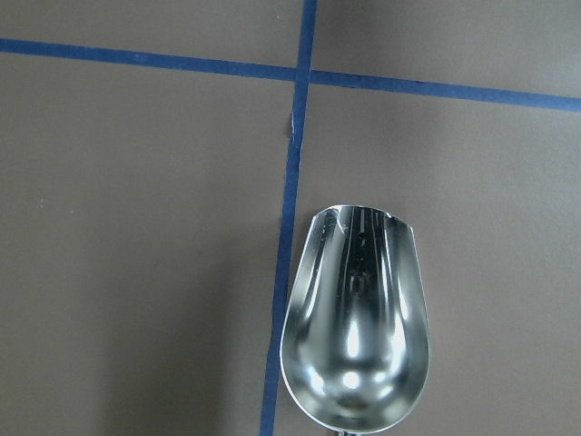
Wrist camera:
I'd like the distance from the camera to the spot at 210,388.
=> 31.1 cm
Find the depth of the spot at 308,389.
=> 28.8 cm
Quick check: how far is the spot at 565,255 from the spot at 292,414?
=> 23.8 cm
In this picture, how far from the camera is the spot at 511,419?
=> 31.6 cm
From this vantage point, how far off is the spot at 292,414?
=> 31.2 cm
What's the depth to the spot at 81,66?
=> 31.0 cm
